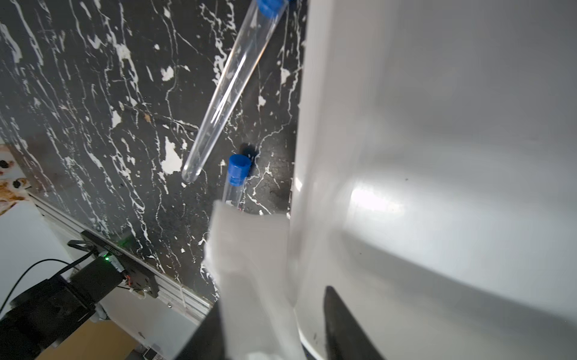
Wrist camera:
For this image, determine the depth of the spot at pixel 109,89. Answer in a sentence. I'd say 18.8 cm.
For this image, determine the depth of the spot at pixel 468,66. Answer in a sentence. I'd say 8.6 cm.
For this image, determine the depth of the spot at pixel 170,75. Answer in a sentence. I'd say 15.3 cm.
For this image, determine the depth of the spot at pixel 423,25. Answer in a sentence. I'd say 8.6 cm.
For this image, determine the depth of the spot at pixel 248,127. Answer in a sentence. I'd say 14.4 cm.
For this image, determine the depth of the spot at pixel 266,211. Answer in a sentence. I'd say 17.2 cm.
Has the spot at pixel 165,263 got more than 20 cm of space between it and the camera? yes
